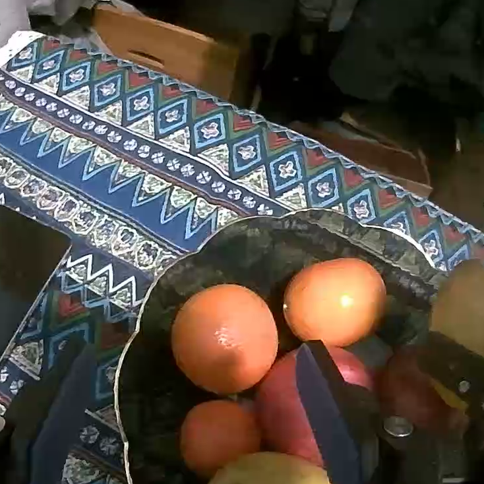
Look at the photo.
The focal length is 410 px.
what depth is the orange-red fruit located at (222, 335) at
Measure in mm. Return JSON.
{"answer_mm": 207}
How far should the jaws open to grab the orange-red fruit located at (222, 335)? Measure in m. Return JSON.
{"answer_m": 0.059}
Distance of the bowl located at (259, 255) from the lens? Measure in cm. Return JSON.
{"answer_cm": 26.6}
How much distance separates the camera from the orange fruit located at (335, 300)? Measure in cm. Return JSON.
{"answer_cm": 22.4}
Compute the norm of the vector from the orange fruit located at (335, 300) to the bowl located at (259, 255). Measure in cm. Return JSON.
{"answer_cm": 6.3}
